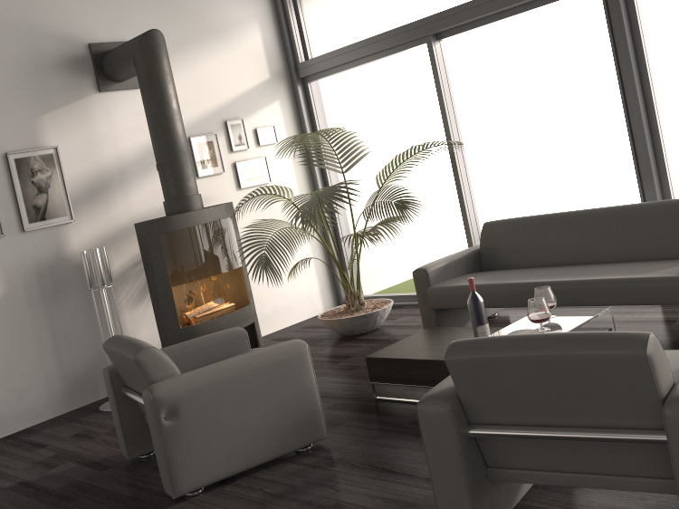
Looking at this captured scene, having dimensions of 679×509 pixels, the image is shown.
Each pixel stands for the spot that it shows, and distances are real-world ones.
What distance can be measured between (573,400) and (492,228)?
3.48 metres

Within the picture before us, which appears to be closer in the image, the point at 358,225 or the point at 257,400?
the point at 257,400

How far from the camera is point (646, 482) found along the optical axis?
2.47 m

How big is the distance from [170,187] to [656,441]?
428 centimetres

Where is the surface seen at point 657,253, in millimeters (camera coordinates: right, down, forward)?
(1934, -11, 4944)

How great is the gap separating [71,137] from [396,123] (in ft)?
12.2

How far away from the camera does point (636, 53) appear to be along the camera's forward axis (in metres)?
5.31

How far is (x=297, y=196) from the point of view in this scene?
6980 millimetres

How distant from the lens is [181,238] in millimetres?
5792

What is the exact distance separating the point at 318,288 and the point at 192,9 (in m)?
2.79

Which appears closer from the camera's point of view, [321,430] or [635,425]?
[635,425]

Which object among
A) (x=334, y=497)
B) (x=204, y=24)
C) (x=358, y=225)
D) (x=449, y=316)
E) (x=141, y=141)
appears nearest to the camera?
(x=334, y=497)

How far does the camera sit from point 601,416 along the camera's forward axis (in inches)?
95.9

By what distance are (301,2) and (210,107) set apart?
150cm

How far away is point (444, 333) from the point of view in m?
4.77

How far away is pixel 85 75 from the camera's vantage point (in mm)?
6094

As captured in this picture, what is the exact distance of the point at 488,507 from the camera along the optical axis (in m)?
2.77

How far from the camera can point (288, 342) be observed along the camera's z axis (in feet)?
13.1

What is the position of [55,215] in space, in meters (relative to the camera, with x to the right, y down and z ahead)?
(-2.09, -0.29, 5.85)

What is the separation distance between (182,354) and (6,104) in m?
2.51

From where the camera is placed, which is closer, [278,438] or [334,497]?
[334,497]

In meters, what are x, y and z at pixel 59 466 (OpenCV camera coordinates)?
(-1.60, 1.21, 4.61)

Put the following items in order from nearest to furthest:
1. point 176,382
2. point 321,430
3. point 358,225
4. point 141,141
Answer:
point 176,382 → point 321,430 → point 141,141 → point 358,225
